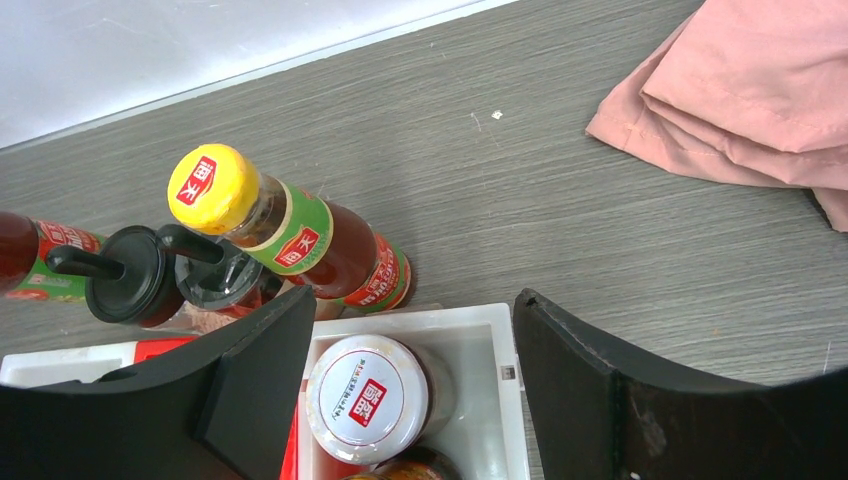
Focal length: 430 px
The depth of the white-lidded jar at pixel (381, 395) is 20.7 cm.
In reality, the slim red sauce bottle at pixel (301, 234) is 3.8 cm wide.
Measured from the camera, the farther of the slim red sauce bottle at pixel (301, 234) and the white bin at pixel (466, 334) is the white bin.
